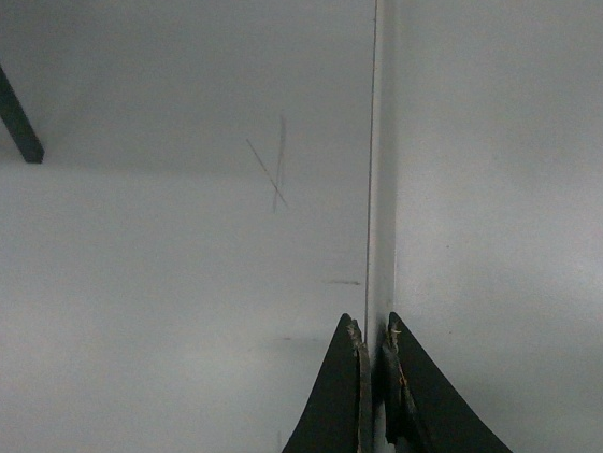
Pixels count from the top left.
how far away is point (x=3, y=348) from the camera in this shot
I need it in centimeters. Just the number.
90.1
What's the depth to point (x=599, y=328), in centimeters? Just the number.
10.6
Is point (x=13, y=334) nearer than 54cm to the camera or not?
Nope.
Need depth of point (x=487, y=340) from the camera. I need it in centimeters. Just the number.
10.5
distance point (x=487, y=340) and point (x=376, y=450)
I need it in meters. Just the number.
0.039
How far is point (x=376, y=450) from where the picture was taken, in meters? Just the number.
0.088
